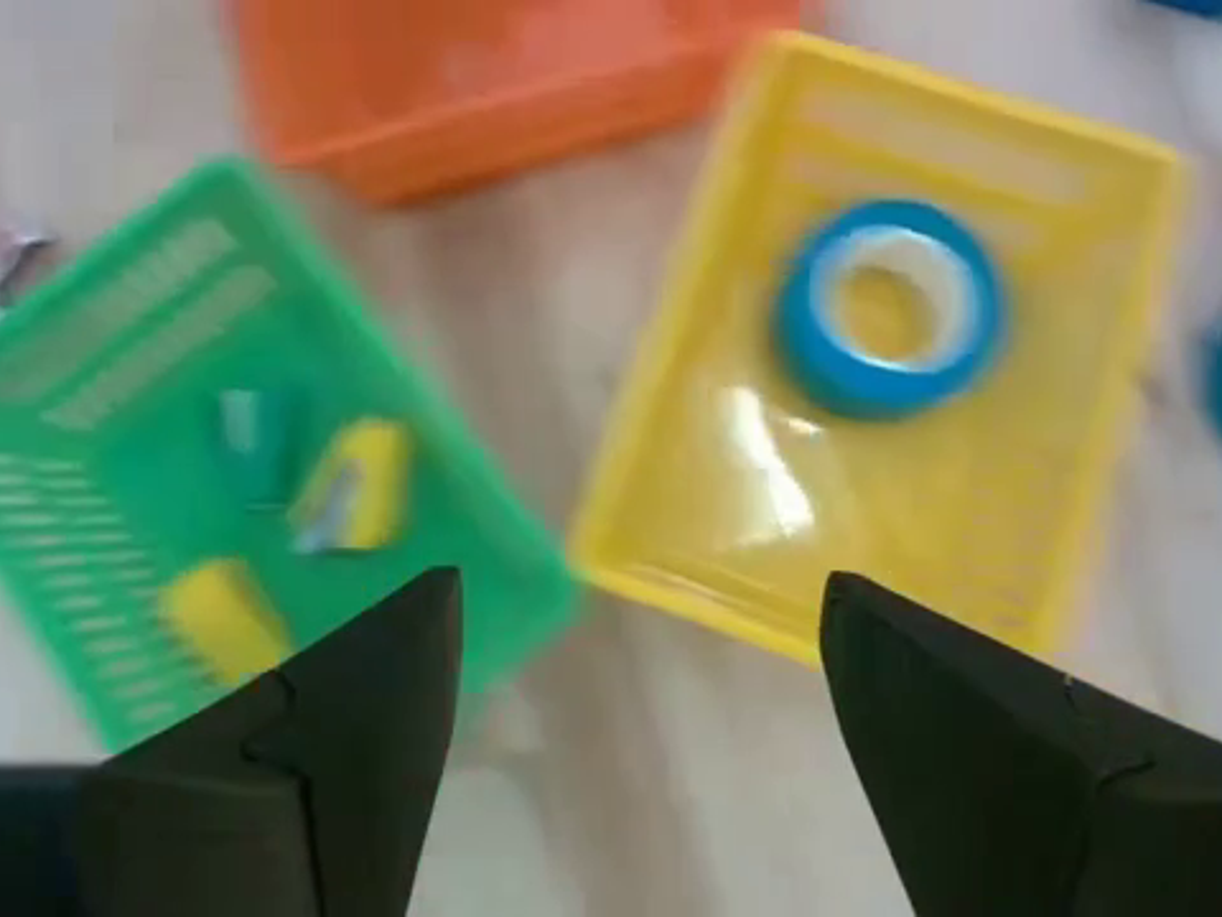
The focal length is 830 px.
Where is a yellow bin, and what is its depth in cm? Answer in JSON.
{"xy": [754, 495], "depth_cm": 25.1}
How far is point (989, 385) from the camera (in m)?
0.248
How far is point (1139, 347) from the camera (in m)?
0.197
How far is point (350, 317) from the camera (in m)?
0.208
